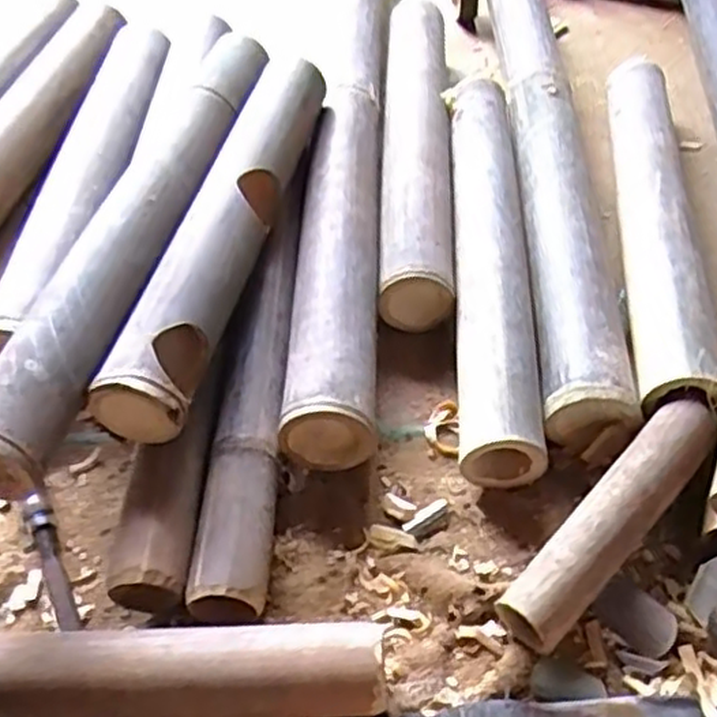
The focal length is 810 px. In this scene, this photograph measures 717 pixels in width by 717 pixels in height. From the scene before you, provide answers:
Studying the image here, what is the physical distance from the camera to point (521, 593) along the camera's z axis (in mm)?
576

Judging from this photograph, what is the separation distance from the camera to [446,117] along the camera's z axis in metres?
0.94

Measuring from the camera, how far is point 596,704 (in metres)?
0.56

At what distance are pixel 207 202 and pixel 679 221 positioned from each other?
45.6cm

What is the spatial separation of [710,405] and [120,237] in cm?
51.8

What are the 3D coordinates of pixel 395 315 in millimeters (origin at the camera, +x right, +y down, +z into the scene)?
(37, -41, 790)

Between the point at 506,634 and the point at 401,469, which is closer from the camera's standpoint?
the point at 506,634

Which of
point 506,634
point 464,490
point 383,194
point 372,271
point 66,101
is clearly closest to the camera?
point 506,634

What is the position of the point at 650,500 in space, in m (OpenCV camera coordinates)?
(0.226, 0.110, 0.609)

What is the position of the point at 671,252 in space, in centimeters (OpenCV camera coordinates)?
(29.3, -9.9, 74.8)

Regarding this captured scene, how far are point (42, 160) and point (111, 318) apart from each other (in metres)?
0.37

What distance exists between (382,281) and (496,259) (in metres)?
0.11

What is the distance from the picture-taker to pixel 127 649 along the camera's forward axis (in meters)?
0.55

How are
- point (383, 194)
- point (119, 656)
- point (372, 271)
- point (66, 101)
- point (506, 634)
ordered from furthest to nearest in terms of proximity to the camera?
point (66, 101) > point (383, 194) > point (372, 271) > point (506, 634) > point (119, 656)

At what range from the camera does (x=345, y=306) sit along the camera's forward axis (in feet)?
2.41

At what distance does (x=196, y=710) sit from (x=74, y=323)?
30.4cm

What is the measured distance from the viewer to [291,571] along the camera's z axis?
2.119ft

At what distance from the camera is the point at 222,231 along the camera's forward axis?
2.466 ft

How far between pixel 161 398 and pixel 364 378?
0.17m

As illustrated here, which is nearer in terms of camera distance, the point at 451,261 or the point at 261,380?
the point at 261,380

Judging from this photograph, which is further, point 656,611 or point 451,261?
point 451,261

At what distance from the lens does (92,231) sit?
719 mm

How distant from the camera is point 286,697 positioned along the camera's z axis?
1.767ft
